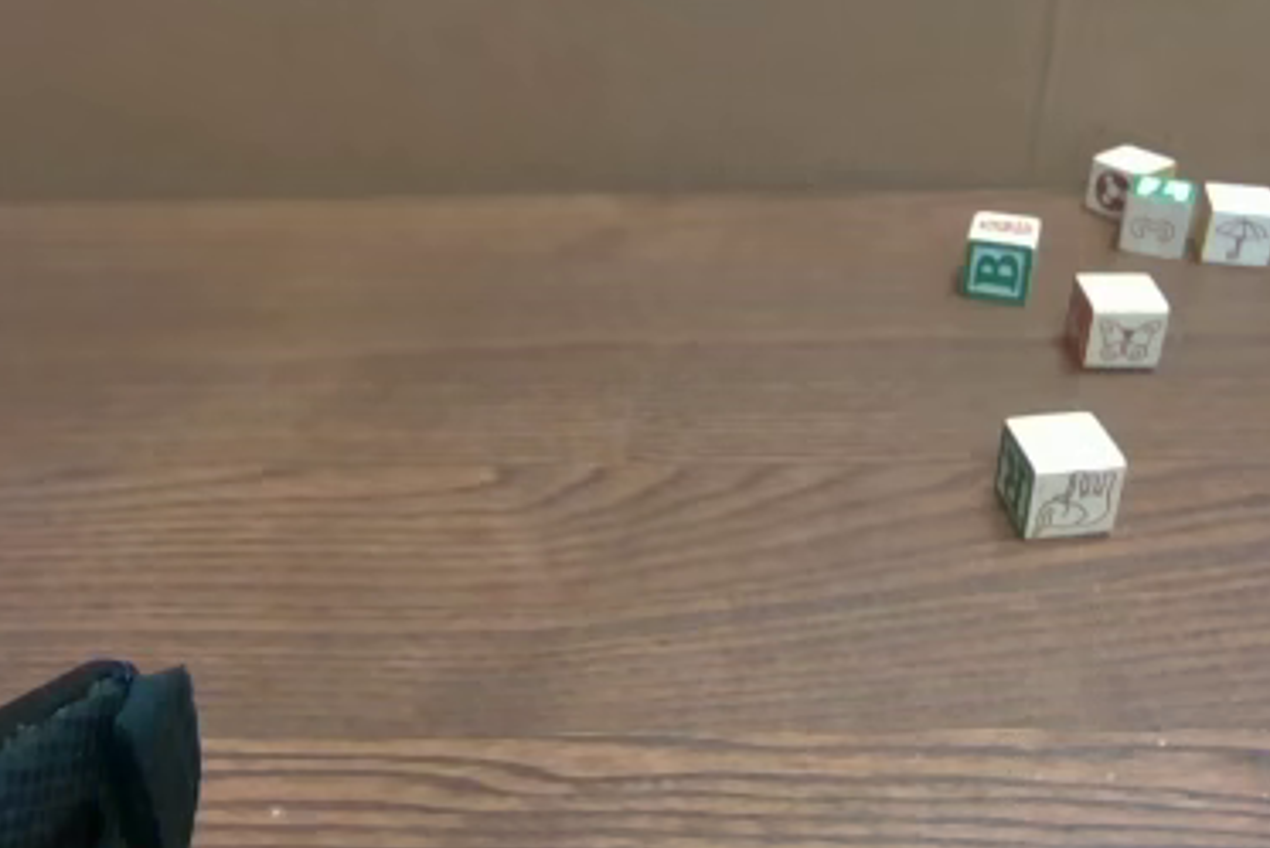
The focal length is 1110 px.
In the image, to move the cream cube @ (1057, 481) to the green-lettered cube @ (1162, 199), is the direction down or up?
up
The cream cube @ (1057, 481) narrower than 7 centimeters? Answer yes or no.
yes
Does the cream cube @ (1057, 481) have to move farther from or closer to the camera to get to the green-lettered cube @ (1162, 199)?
farther
